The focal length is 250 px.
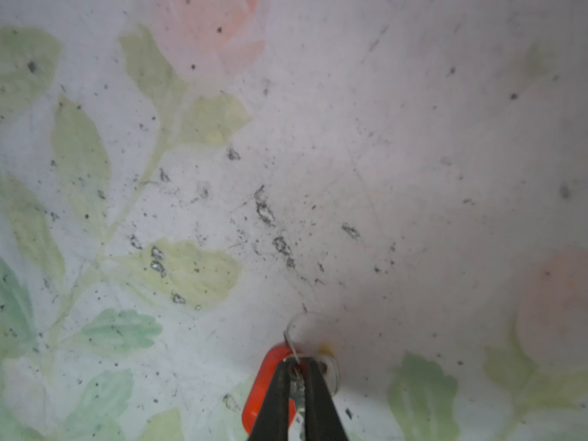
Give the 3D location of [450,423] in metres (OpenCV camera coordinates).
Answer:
(0.065, 0.078, 0.097)

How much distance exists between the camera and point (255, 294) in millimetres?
101

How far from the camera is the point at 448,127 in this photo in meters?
0.082

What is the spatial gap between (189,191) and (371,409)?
11.3 cm

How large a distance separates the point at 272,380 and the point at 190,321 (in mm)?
48

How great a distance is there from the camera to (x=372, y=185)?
3.46 inches

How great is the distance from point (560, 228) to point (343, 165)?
75 millimetres

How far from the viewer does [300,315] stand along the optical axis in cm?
9.9

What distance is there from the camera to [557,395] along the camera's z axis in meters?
0.089

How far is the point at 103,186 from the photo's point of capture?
103mm

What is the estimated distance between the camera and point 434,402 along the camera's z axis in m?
0.097

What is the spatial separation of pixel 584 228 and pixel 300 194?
9.5 cm

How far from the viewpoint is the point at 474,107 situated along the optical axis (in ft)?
0.263

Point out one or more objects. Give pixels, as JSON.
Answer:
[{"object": "keys", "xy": [262, 381]}]

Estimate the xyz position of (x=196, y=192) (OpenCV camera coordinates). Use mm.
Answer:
(-38, -10, 98)
